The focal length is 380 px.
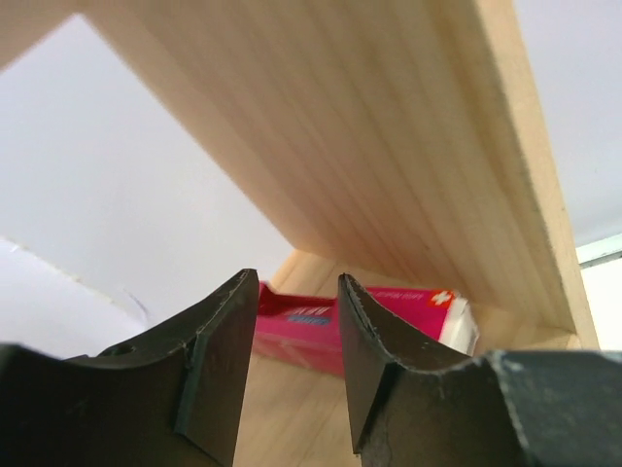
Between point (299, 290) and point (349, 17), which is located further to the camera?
point (299, 290)

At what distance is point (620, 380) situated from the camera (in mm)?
32

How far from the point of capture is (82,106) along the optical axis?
1.127ft

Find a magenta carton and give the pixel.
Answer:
[388, 306]

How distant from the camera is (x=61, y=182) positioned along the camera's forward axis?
40.0cm

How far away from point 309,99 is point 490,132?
0.065 m

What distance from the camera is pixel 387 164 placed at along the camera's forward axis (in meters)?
0.140

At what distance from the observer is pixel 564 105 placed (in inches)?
12.33

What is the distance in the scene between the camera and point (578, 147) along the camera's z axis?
1.111 ft

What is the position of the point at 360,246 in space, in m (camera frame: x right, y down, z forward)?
(0.029, 0.005, 0.220)

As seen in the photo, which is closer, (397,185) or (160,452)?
(160,452)

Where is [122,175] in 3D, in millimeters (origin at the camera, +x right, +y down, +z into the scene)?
(-196, -66, 401)

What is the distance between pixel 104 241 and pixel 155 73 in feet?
1.039

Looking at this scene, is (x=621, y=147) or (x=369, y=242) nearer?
(x=369, y=242)

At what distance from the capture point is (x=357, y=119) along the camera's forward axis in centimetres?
13.0

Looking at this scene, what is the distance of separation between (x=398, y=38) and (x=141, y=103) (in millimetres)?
319

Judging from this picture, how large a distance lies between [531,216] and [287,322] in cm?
13.5

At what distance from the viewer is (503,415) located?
3.1 centimetres
